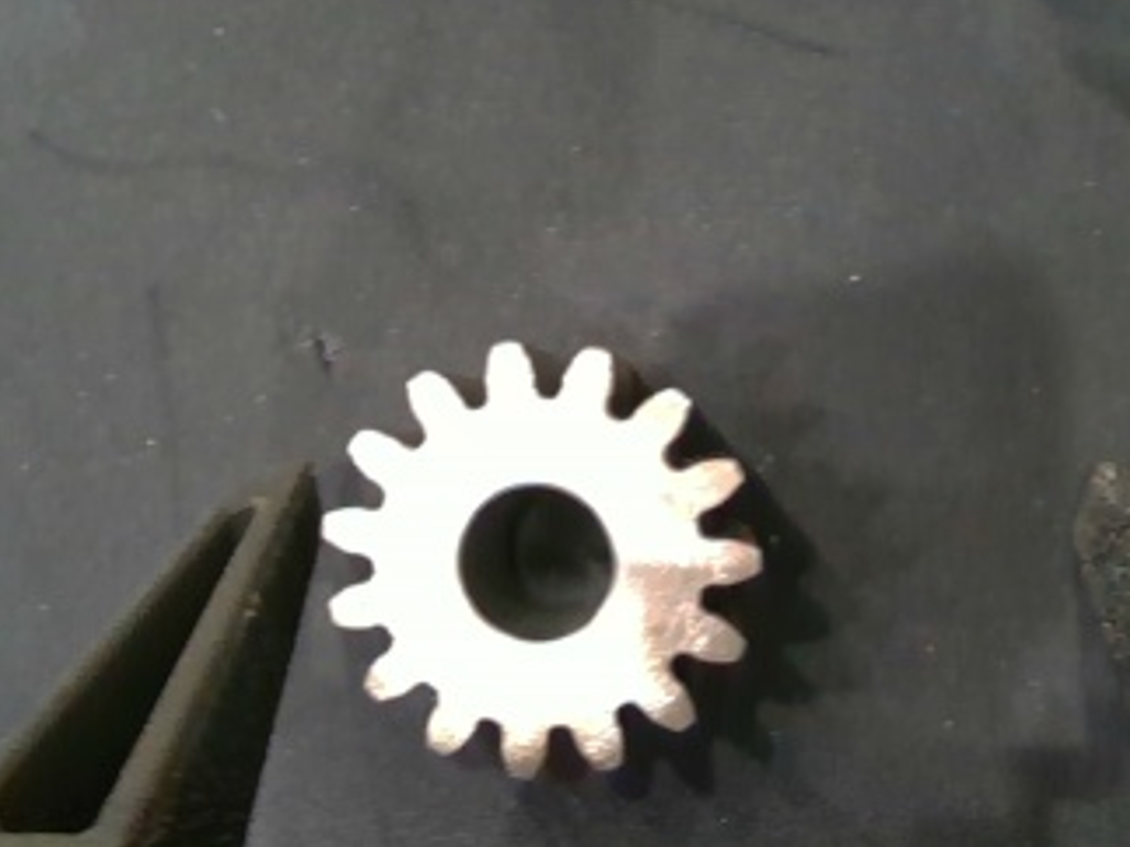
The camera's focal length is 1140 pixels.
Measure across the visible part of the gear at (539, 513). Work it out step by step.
True size ≈ 3.8 cm
Endpoints: (525, 356), (558, 726)
Apparent size = √((558 − 525)² + (726 − 356)²) = 371 px
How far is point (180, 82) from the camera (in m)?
0.131
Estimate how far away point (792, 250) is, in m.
0.126
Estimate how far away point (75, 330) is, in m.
0.135
